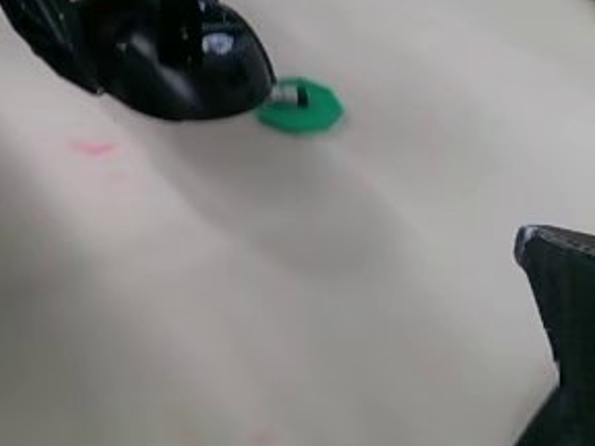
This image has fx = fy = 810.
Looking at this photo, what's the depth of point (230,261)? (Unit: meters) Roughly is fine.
It's roughly 0.33 m from the lens.

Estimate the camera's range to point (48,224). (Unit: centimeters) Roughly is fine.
I'd estimate 33 cm.

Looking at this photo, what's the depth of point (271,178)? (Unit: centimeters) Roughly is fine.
It's about 38 cm away.

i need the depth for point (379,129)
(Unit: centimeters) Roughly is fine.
About 42 cm from the camera.

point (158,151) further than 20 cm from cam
Yep.

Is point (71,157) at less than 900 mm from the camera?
Yep.

